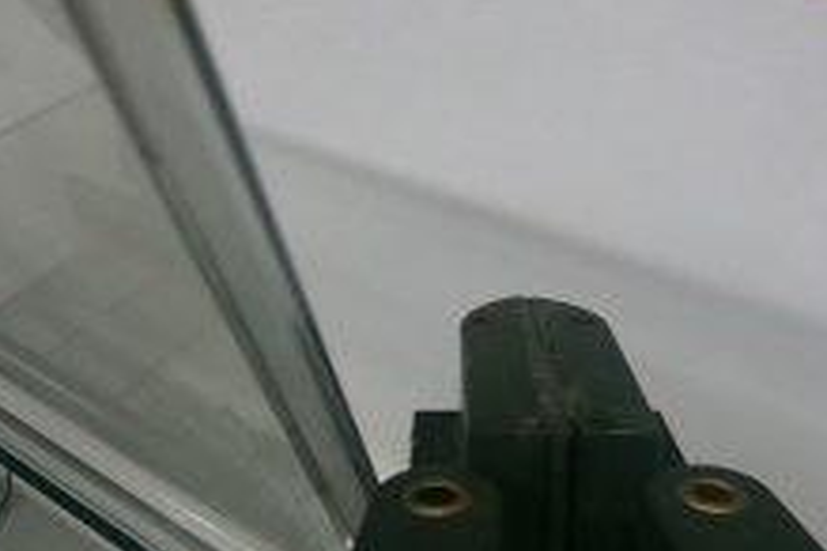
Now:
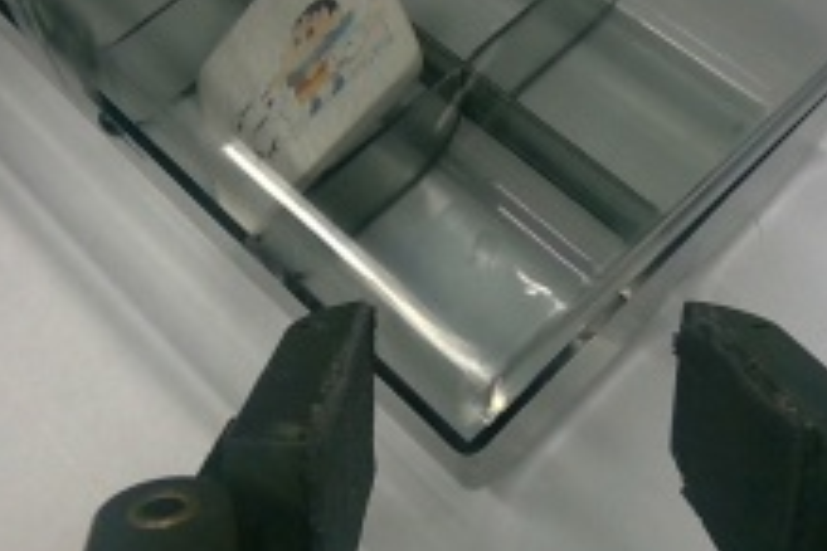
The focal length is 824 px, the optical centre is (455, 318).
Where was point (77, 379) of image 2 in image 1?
out of view
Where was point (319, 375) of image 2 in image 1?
on the gripper
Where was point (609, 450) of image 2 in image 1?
out of view
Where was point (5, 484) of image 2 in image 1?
out of view
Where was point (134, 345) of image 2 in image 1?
out of view
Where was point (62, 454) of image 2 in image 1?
out of view
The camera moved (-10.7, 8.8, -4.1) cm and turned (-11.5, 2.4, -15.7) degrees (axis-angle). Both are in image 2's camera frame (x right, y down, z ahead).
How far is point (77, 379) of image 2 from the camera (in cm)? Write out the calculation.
Same point in image 1: out of view, so can't triangulate
Depth ≈ 17.4 cm
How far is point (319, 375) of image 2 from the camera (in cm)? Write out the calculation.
Same point in image 1: it moves with the camera, so can't triangulate
Depth ≈ 8.2 cm
